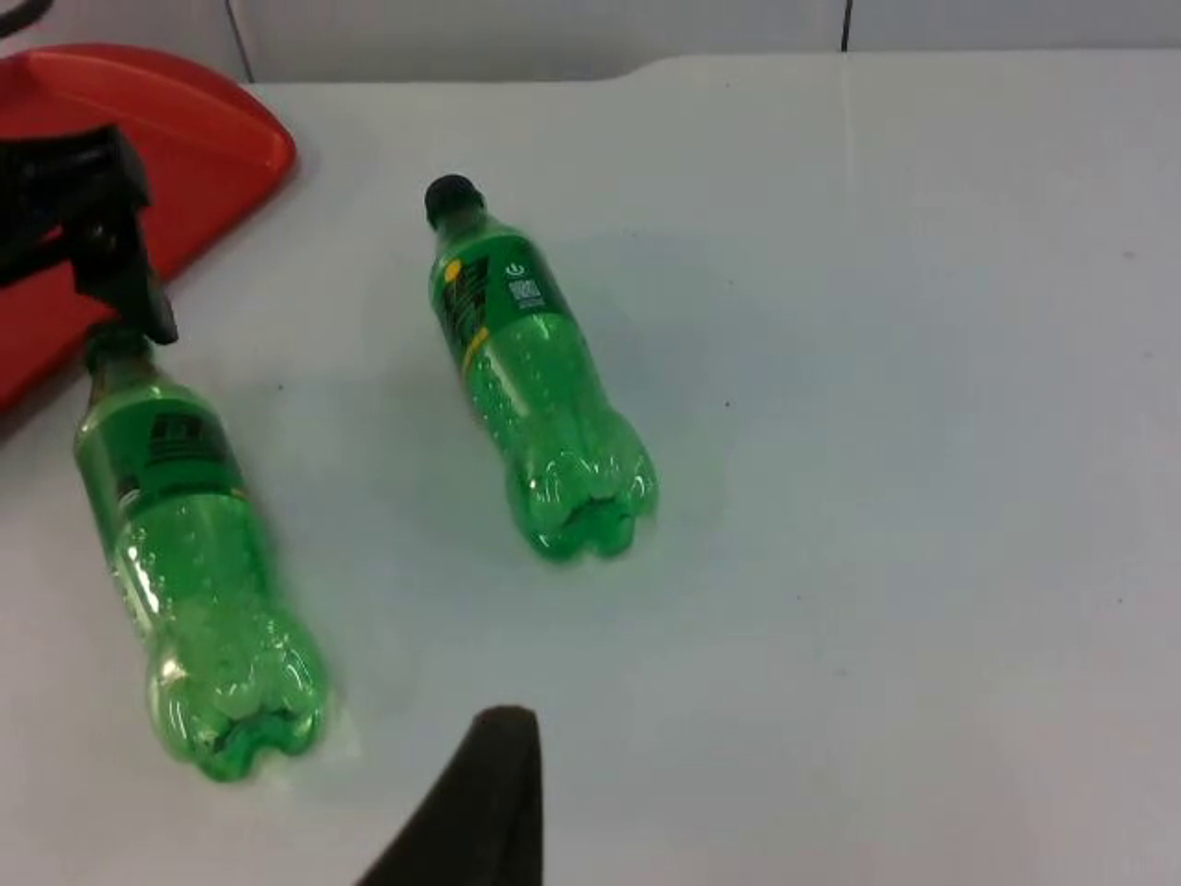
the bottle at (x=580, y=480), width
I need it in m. 0.05 m
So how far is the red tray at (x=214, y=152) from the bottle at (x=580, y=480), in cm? 37 cm
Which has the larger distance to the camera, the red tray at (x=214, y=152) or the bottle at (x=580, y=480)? the red tray
